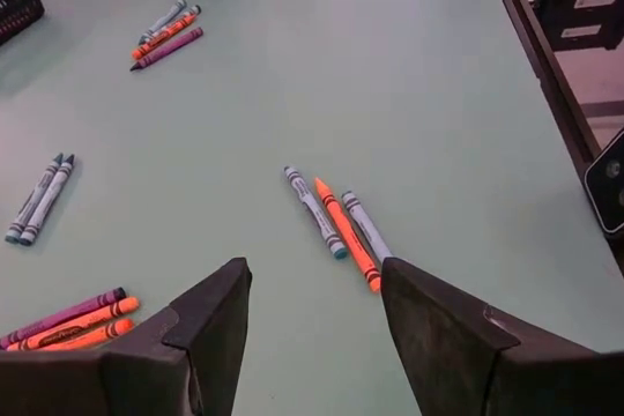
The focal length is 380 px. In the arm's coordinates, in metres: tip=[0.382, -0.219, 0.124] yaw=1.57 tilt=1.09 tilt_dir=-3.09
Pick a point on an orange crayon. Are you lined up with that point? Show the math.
Orange crayon: pixel (173, 29)
Spot straight below the gripper: (326, 397)
Gap right in the picture ≈ -0.140 m
Gap up in the picture ≈ 0.385 m
Picture right, in the arm's axes = (cos(yaw), sin(yaw)) = (cos(1.57), sin(1.57)) = (0.001, 1.000)
Picture up, in the arm's axes = (-sin(yaw), cos(yaw)) = (-1.000, 0.001)
Move = gap right * picture right + gap up * picture up = -0.140 * (0.001, 1.000) + 0.385 * (-1.000, 0.001) = (-0.385, -0.140) m
Target = tip + move = (0.382, -0.219) + (-0.385, -0.140) = (-0.003, -0.359) m
Distance to move = sqrt((-0.385)^2 + (-0.140)^2) = 0.410 m
Lined up (within 0.02 m)? 0.410 >= 0.02, so no
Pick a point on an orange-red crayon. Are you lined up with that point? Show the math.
Orange-red crayon: pixel (365, 264)
Spot straight below the gripper: (326, 397)
Gap right in the picture ≈ 0.029 m
Gap up in the picture ≈ 0.066 m
Picture right, in the arm's axes = (cos(yaw), sin(yaw)) = (cos(1.57), sin(1.57)) = (0.001, 1.000)
Picture up, in the arm's axes = (-sin(yaw), cos(yaw)) = (-1.000, 0.001)
Move = gap right * picture right + gap up * picture up = 0.029 * (0.001, 1.000) + 0.066 * (-1.000, 0.001) = (-0.066, 0.029) m
Target = tip + move = (0.382, -0.219) + (-0.066, 0.029) = (0.316, -0.190) m
Distance to move = sqrt((-0.066)^2 + 0.029^2) = 0.072 m
Lined up (within 0.02 m)? 0.072 >= 0.02, so no
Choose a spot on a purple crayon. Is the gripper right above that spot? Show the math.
Purple crayon: pixel (111, 296)
Spot straight below the gripper: (326, 397)
Gap right in the picture ≈ -0.130 m
Gap up in the picture ≈ 0.061 m
Picture right, in the arm's axes = (cos(yaw), sin(yaw)) = (cos(1.57), sin(1.57)) = (0.001, 1.000)
Picture up, in the arm's axes = (-sin(yaw), cos(yaw)) = (-1.000, 0.001)
Move = gap right * picture right + gap up * picture up = -0.130 * (0.001, 1.000) + 0.061 * (-1.000, 0.001) = (-0.061, -0.130) m
Target = tip + move = (0.382, -0.219) + (-0.061, -0.130) = (0.321, -0.349) m
Distance to move = sqrt((-0.061)^2 + (-0.130)^2) = 0.144 m
Lined up (within 0.02 m)? 0.144 >= 0.02, so no
